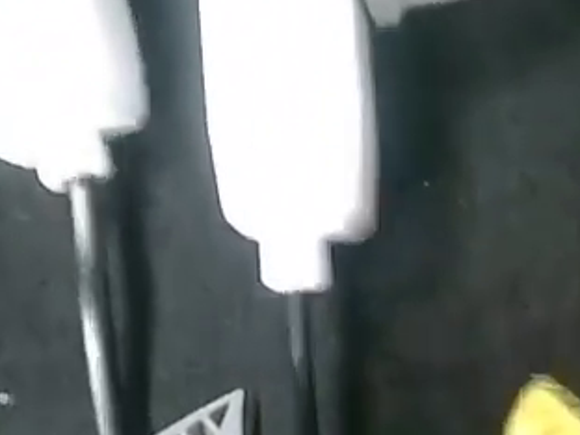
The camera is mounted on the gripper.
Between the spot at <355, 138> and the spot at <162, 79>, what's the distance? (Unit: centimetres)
Around 4.8 centimetres, point to point.
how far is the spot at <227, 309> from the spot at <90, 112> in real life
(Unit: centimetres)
Just about 3.9 centimetres.
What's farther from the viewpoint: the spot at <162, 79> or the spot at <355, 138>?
The spot at <162, 79>, it's more distant.
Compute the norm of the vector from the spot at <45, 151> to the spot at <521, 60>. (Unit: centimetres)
roughly 7.7 centimetres
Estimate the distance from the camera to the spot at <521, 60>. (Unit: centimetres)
Depth: 13.4 centimetres.
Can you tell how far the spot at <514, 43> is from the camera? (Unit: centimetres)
Its depth is about 13.4 centimetres.
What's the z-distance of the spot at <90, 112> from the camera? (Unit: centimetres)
Roughly 13.8 centimetres from the viewpoint.
